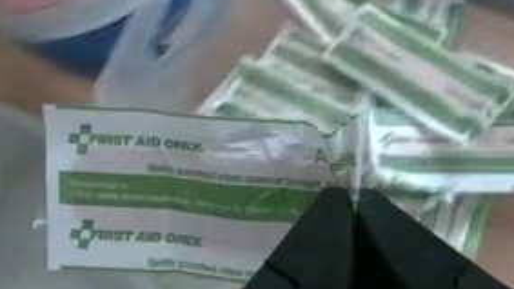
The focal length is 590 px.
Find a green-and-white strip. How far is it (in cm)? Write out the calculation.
Location: (453, 93)
Endpoints: (340, 36), (496, 116)
Span in the image = √((496 - 340)² + (116 - 36)²) = 175 px
True span ≈ 7.4 cm
Depth = focal length × true span / span in the image = 590 × 7.4 / 175 = 24.9 cm
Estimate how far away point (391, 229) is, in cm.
8.6
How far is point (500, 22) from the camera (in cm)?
26.1
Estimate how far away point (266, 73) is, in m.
0.261
